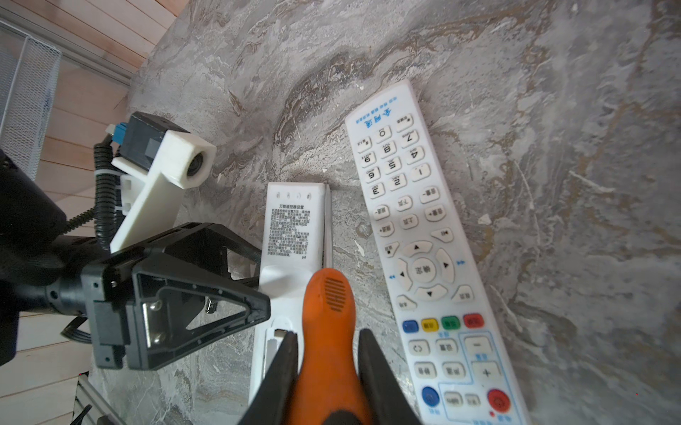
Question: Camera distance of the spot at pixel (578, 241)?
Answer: Looks like 0.112 meters.

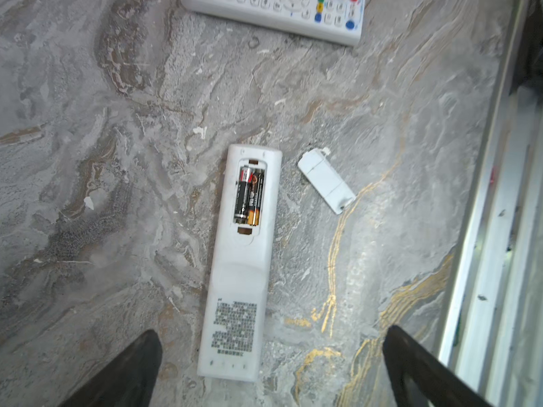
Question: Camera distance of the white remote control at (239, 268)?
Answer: Looks like 0.185 meters.

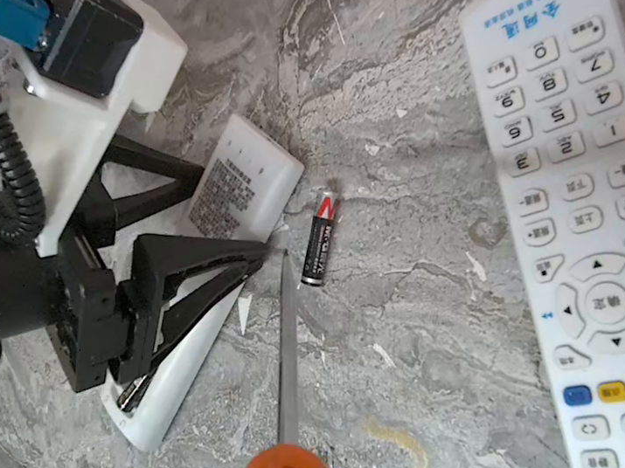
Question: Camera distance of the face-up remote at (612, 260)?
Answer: Looks like 0.193 meters.

